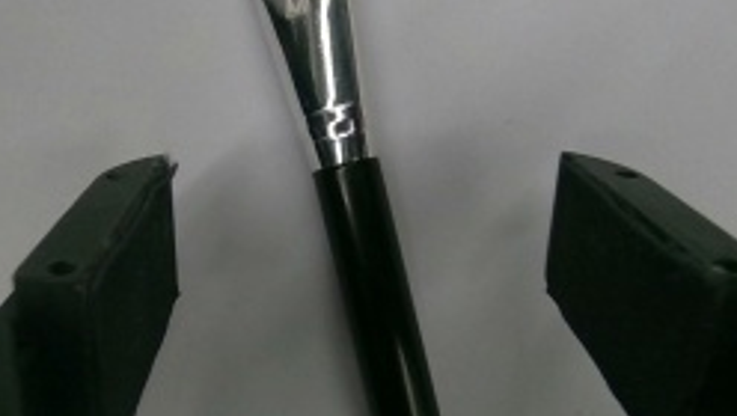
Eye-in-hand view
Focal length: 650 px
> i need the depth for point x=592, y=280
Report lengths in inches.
about 3.6 inches
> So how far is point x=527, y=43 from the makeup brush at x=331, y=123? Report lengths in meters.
about 0.040 meters
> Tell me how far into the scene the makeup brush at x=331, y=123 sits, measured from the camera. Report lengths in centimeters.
about 11.4 centimeters
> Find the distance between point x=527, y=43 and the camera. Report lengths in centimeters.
about 12.1 centimeters
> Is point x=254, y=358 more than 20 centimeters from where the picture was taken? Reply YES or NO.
NO
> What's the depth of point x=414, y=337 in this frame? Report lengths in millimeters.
about 117 millimeters
